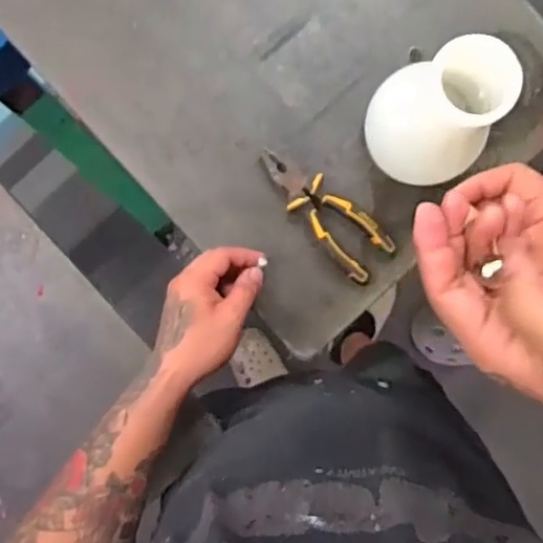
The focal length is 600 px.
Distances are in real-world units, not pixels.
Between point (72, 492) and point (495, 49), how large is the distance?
462 millimetres

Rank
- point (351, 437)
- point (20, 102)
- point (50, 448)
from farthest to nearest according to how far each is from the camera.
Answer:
point (20, 102)
point (50, 448)
point (351, 437)

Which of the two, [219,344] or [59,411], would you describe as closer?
[219,344]

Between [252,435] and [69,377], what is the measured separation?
23.1 cm

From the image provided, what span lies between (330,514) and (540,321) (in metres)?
0.16

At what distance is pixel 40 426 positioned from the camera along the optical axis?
586 millimetres

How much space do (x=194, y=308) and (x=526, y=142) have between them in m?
0.37

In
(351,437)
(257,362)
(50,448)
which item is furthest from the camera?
(257,362)

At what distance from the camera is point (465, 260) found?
13.00 inches

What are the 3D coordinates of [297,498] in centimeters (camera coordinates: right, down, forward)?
(1.6, 13.8, 35.9)

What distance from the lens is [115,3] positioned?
594mm

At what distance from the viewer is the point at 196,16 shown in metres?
0.60

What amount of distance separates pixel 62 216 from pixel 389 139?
3.138 feet

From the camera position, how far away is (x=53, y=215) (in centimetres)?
131.3

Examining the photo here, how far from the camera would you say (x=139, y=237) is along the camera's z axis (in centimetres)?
132.7

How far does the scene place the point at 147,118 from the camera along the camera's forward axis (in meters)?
0.60

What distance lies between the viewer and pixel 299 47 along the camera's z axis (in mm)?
603

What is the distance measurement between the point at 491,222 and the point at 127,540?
1.230 ft

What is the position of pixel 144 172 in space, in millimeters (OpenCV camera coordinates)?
(-127, -98, 597)

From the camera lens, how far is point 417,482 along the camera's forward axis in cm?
36.3

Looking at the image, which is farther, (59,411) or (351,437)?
(59,411)

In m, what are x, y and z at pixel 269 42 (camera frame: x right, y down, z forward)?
(-0.002, -0.226, 0.604)

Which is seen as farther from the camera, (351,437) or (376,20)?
(376,20)
